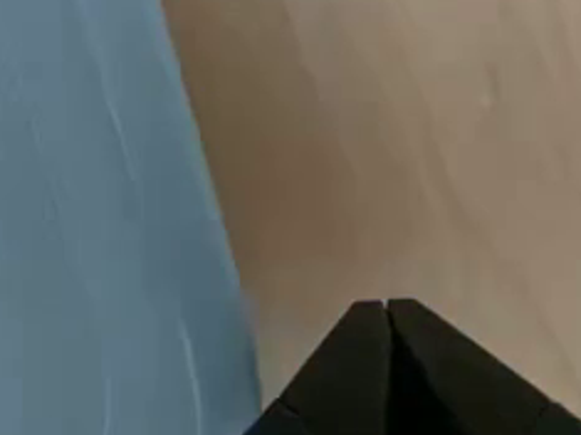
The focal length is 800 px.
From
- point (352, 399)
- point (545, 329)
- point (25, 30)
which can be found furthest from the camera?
point (545, 329)

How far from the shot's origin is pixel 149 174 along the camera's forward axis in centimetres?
12.2

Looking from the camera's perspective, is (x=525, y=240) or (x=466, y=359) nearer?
(x=466, y=359)

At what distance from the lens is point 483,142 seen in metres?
0.128

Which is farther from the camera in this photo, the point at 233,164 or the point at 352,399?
the point at 233,164

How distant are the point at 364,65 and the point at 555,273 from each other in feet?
0.157

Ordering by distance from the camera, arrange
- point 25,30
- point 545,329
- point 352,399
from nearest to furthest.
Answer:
point 352,399 → point 25,30 → point 545,329

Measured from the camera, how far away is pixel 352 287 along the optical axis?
0.429 ft

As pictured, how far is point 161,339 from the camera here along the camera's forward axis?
0.127m

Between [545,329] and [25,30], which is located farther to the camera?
[545,329]

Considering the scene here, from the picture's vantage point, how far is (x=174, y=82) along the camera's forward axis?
0.120m

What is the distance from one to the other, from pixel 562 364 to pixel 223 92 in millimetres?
74

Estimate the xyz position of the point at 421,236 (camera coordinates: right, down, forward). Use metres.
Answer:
(0.021, 0.003, 0.130)

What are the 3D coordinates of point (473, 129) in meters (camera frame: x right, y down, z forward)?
(0.029, -0.014, 0.128)

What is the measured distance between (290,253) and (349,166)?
0.017m

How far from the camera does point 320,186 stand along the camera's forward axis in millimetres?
127

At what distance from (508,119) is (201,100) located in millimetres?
49

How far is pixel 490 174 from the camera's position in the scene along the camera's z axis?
0.426 feet

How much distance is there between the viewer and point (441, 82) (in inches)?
4.95

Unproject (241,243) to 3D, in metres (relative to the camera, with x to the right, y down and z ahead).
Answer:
(-0.008, 0.004, 0.127)

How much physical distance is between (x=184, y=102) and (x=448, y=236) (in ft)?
0.157

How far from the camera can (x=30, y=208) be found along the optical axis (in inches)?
4.75
